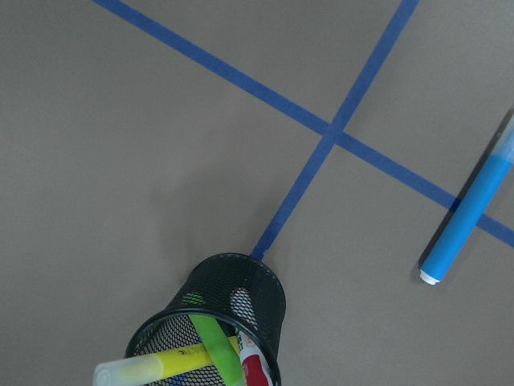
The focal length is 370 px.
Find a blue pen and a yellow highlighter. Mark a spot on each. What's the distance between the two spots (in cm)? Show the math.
Blue pen: pixel (496, 166), depth ~ 24.4 cm
Yellow highlighter: pixel (140, 370), depth ~ 19.9 cm
Difference in the image plane ~ 24.7 cm
Depth difference = 24.4 - 19.9 = 4.5 cm
Distance = sqrt(difference in the image plane**2 + depth difference**2) = sqrt(24.7**2 + 4.5**2) = 25.1 cm
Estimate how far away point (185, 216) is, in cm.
29.1
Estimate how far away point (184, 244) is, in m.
0.296
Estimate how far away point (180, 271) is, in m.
0.300
